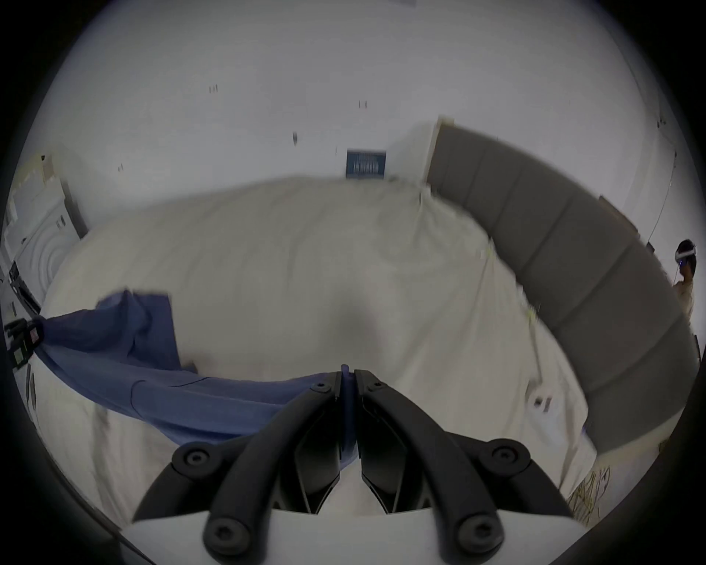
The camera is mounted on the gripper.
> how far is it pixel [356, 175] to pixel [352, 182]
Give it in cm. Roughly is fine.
13 cm.
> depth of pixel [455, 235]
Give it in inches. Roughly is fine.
20 in.
